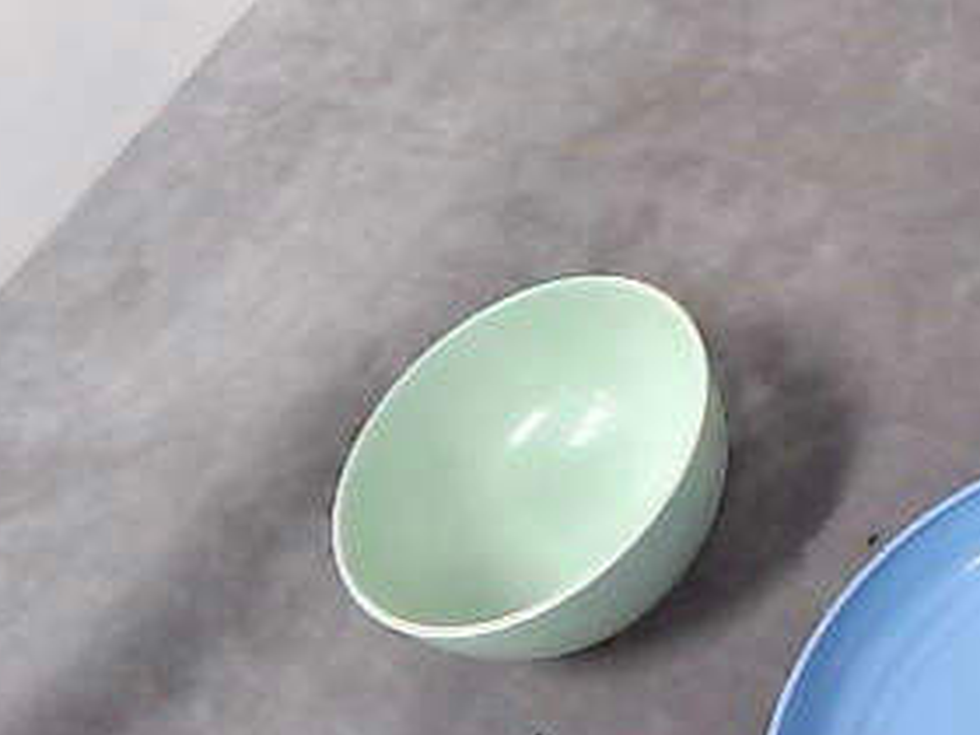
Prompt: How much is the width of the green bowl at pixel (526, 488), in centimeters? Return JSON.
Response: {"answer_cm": 13.1}

